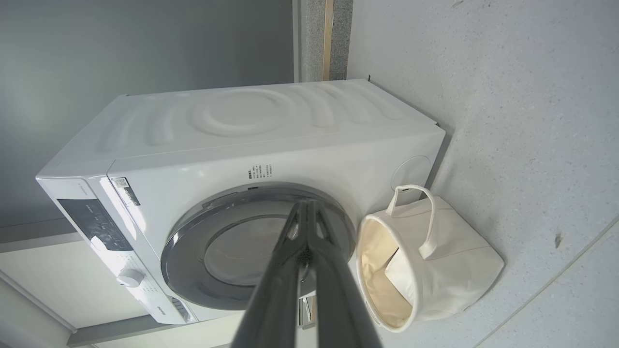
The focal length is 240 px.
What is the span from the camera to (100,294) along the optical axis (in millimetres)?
1336

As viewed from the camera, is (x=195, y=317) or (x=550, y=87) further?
(x=195, y=317)

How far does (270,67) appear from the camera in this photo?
117.5 cm

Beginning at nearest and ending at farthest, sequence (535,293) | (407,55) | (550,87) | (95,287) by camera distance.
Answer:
(550,87)
(535,293)
(407,55)
(95,287)

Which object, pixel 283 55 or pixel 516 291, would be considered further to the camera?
pixel 283 55

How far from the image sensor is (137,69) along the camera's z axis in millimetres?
1030

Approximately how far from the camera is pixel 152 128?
1.606ft

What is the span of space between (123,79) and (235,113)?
84.6 cm

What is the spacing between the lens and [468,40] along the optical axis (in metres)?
0.479

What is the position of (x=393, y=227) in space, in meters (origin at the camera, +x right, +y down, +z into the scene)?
(0.180, 0.113, 0.493)

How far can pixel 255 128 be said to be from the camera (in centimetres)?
50.8

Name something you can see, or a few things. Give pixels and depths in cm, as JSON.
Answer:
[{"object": "white washing machine", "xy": [271, 140], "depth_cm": 47.6}, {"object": "cream canvas basket", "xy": [464, 270], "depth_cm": 44.7}]

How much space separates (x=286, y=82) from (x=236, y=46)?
28.4cm

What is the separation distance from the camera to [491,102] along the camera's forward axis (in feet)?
1.488

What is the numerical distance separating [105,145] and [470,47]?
2.439 feet

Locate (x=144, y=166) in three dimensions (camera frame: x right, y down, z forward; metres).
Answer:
(-0.277, -0.011, 0.403)

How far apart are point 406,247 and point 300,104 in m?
0.421

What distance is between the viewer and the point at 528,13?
36.7 centimetres
